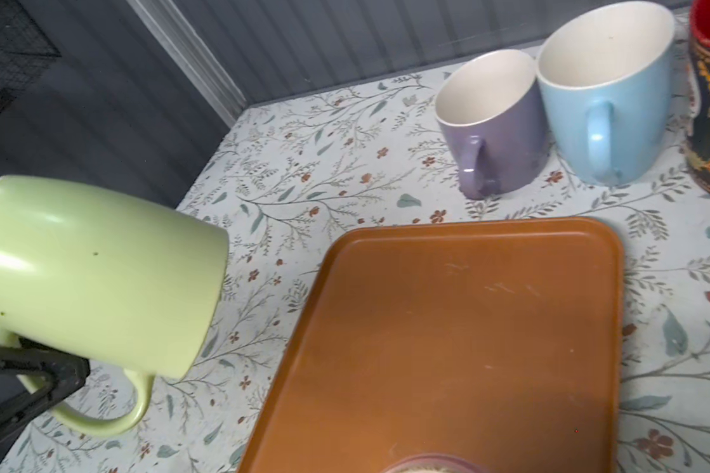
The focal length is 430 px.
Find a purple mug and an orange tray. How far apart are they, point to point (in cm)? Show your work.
Purple mug: at (474, 131), depth ≈ 34.1 cm
Orange tray: at (453, 350), depth ≈ 33.2 cm
Offset across the image ≈ 16.4 cm
Depth offset = 34.1 − 33.2 = 0.9 cm
Distance = √(offset across the image² + depth offset²) = √(16.4² + 0.9²) = 16.4 cm
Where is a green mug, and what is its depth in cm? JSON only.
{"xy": [85, 268], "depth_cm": 18.9}
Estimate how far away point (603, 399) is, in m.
0.26
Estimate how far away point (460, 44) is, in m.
0.58
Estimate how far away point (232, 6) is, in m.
0.70
